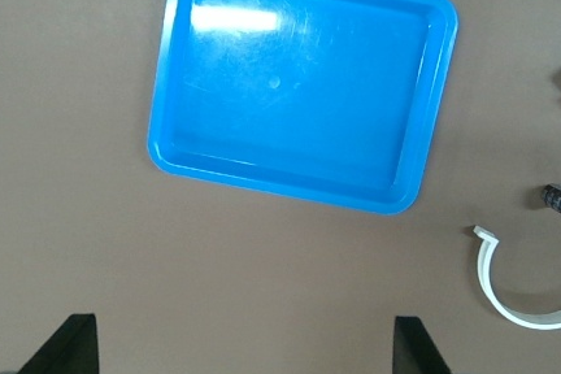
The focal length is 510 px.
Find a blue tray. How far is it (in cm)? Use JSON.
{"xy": [300, 81], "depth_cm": 61.6}
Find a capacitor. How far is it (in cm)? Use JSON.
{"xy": [556, 195], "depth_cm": 59.1}
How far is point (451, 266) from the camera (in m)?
0.649
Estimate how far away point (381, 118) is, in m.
0.619
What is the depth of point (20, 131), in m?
0.647
